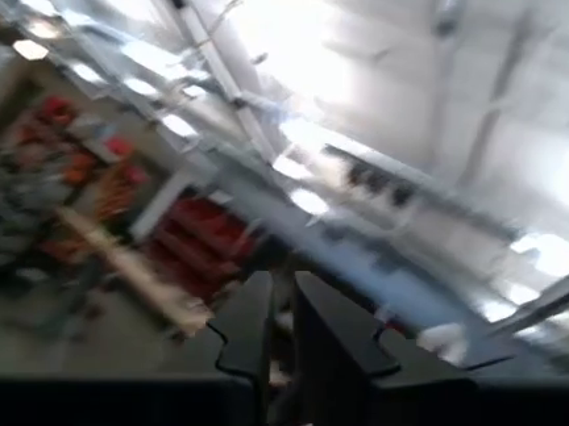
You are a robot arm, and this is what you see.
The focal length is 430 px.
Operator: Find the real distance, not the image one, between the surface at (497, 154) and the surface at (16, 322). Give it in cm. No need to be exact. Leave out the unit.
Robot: 362
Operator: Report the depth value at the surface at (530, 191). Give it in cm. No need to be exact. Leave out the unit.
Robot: 340
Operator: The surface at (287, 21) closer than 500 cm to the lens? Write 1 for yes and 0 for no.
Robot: 1
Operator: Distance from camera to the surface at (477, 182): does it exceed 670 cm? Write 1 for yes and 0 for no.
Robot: 0
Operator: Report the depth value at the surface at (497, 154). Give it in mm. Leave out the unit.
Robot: 3249
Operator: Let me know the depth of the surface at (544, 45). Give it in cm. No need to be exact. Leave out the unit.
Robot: 235
